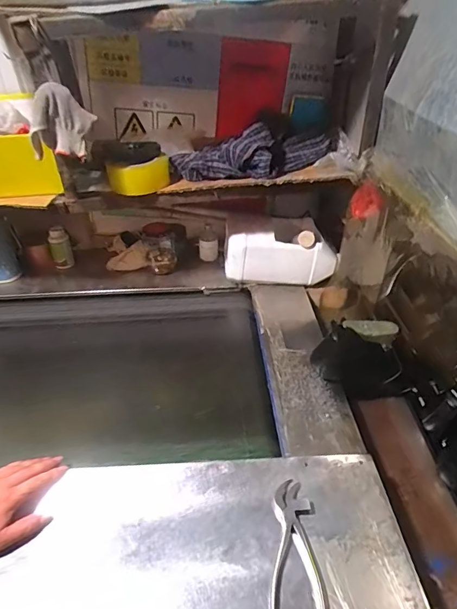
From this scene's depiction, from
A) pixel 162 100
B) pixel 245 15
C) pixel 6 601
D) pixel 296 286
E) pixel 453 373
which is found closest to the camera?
pixel 6 601

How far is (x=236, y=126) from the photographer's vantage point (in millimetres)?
1033

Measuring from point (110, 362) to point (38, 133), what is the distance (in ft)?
1.451

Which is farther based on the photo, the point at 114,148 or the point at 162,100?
the point at 162,100

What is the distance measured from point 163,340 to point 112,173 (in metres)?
0.350

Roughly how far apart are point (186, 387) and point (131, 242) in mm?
478

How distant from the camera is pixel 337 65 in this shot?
35.68 inches

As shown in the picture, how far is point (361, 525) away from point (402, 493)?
5.87 inches

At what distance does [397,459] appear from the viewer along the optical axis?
0.713 meters

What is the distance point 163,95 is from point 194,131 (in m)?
0.103

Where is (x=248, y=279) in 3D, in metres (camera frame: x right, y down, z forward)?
(0.049, -0.061, 1.007)

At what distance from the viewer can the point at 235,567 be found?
0.518 m

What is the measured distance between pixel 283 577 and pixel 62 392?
50.3cm

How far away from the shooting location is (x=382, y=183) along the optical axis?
77.0 centimetres

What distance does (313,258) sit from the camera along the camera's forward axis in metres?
0.985

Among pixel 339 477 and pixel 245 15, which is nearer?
pixel 339 477

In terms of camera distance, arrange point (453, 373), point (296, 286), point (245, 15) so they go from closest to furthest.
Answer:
point (245, 15)
point (453, 373)
point (296, 286)

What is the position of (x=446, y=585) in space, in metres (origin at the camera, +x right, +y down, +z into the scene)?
(0.296, 0.383, 0.563)

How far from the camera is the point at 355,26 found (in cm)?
80.6

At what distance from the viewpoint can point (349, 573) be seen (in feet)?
1.674

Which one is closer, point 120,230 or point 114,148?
point 114,148

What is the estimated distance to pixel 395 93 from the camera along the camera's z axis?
0.708m

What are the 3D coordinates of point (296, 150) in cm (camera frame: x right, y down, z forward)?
(15.3, -34.7, 93.1)
